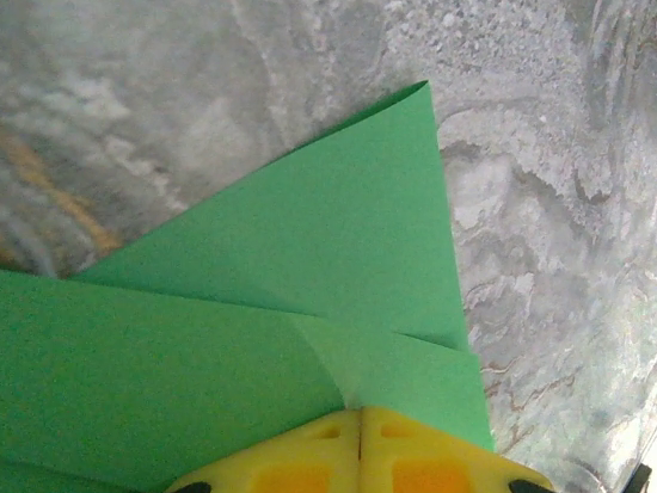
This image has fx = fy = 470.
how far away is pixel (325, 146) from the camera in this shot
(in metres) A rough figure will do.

0.07 meters

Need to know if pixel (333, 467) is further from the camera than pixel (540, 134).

No

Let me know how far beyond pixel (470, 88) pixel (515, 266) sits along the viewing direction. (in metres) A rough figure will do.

0.03 meters

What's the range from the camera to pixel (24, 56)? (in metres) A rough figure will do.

0.05 meters

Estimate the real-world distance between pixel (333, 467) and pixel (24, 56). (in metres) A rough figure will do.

0.06 meters

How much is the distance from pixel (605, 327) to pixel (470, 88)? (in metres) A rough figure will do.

0.17 meters

